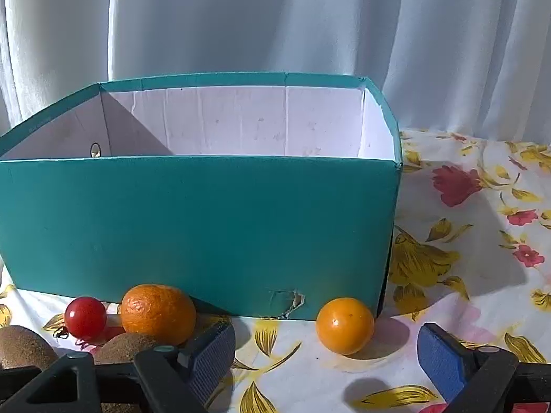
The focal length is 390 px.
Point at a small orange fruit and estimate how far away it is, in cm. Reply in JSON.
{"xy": [345, 325], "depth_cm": 20.8}
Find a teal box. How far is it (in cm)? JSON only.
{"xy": [188, 222], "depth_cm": 19.8}
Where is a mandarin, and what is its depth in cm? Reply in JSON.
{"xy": [157, 315], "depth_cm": 19.4}
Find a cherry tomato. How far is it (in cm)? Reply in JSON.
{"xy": [85, 316], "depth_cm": 20.4}
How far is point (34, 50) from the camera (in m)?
0.345
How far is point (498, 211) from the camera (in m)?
0.362
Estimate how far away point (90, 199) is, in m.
0.190
